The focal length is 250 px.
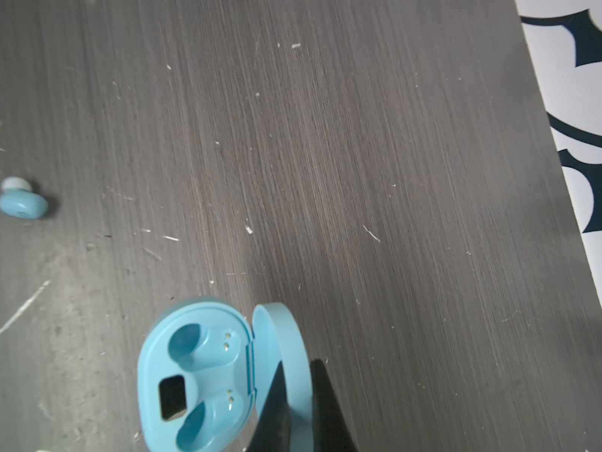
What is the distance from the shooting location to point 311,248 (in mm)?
222

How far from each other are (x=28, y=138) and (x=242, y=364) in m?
0.207

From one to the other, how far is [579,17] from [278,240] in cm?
51.2

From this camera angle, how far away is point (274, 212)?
0.713 feet

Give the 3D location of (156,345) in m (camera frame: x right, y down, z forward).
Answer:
(-0.053, 0.041, 0.094)

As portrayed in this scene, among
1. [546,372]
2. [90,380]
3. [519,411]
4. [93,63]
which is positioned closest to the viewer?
[90,380]

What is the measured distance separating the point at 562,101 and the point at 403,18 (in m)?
0.283

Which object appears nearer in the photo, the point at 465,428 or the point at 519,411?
the point at 465,428

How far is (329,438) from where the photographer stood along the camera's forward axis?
6.6cm

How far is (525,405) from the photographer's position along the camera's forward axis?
0.880 feet

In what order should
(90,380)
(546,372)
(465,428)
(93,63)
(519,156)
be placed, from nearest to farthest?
(90,380) < (93,63) < (465,428) < (546,372) < (519,156)

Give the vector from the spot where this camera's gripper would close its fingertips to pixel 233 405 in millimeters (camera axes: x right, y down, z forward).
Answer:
(-30, 18, 10)

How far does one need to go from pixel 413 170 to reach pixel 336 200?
10.3cm

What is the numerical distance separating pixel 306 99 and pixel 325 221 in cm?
11.3

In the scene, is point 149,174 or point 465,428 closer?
point 149,174

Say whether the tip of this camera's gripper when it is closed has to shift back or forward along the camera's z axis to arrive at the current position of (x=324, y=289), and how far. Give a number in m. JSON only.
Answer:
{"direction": "forward", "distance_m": 0.125}

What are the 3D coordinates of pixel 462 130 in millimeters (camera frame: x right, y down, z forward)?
(200, -110, 310)

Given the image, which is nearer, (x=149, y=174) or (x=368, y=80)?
(x=149, y=174)

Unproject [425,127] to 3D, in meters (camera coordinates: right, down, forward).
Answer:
(0.144, -0.106, 0.291)

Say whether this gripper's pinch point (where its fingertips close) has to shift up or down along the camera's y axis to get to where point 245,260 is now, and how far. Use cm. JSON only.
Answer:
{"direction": "up", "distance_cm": 2.6}

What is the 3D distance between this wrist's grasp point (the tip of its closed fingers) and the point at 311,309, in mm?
119

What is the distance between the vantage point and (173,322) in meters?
0.096

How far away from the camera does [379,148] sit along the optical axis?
0.264 metres

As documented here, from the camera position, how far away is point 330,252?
22.7 cm

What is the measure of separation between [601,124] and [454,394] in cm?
40.1

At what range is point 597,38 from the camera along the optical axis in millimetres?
336

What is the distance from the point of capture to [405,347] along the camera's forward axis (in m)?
0.234
